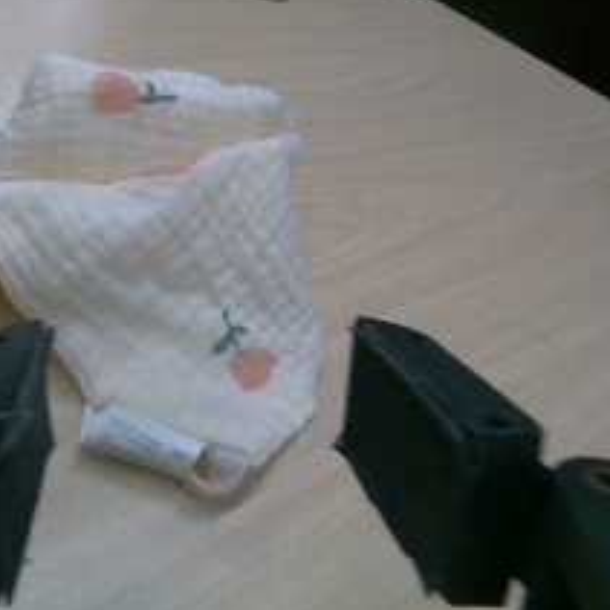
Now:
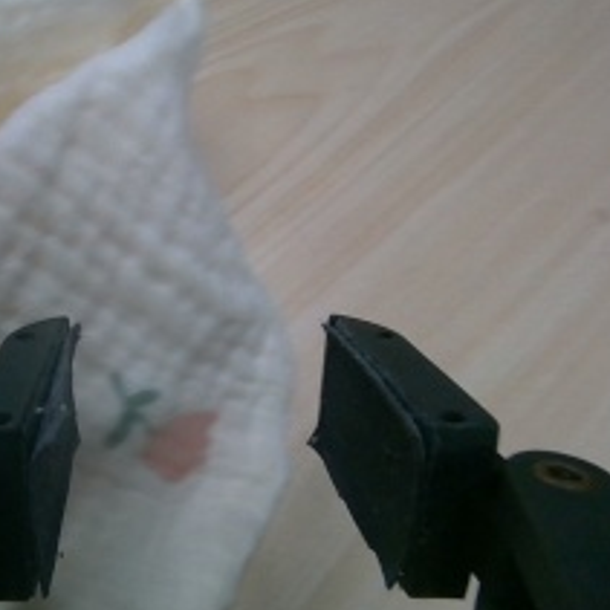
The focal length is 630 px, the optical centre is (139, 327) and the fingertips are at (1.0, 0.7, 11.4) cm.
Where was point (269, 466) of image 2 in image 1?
[305, 397]
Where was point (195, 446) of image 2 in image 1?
[262, 372]
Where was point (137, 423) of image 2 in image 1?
[232, 343]
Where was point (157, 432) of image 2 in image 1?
[242, 353]
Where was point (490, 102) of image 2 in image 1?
[471, 257]
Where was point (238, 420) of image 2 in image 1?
[289, 367]
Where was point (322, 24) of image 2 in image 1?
[363, 191]
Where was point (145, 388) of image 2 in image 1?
[240, 325]
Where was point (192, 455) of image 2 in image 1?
[259, 377]
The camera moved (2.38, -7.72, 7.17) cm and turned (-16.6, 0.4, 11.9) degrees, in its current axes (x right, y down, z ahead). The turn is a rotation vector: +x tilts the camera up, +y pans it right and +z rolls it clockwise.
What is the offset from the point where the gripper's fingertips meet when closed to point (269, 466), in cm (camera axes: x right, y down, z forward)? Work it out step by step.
Match in image 1: (305, 397)
Lens distortion: small
Without the rotation = (305, 397) rotated by (16.6, -0.4, -11.9) degrees = (295, 178)
Disparity in y = 178 - 466 = -288 px
Pixels from centre = 178 - 327 = -149 px
Depth = (focal length · move down - pixels from centre · move ahead) / disparity = (630 · (-7.72) - (-149) · 7.17) / (-288) = (-4863.6 - (-1068.33)) / (-288) = -3795.27 / (-288) = 13.2 cm
Right of the camera = (x - centre x) · depth / focal length = (269 - 139) · 13.2 / 630 = 2.7 cm
Down from the camera = (y - centre y) · depth / focal length = (466 - 327) · 13.2 / 630 = 2.9 cm
Offset = (right, down, depth) - fingertips = (2.7, 2.9, 13.2) - (1.0, 0.7, 11.4) = (1.7, 2.2, 1.8) cm
Would closing now pinch that exact spot? no
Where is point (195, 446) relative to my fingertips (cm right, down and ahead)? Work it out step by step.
Match in image 1: (262, 372)
Lens distortion: small
Without the rotation = (262, 372) rotated by (16.6, -0.4, -11.9) degrees = (248, 162)
Disparity in y = 162 - 446 = -284 px
Pixels from centre = 162 - 327 = -165 px
Depth = (focal length · move down - pixels from centre · move ahead) / disparity = (630 · (-7.72) - (-165) · 7.17) / (-284) = (-4863.6 - (-1183.05)) / (-284) = -3680.55 / (-284) = 13.0 cm
Right of the camera = (x - centre x) · depth / focal length = (195 - 139) · 13.0 / 630 = 1.2 cm
Down from the camera = (y - centre y) · depth / focal length = (446 - 327) · 13.0 / 630 = 2.5 cm
Offset = (right, down, depth) - fingertips = (1.2, 2.5, 13.0) - (1.0, 0.7, 11.4) = (0.2, 1.8, 1.6) cm
Would closing now pinch that exact spot? no
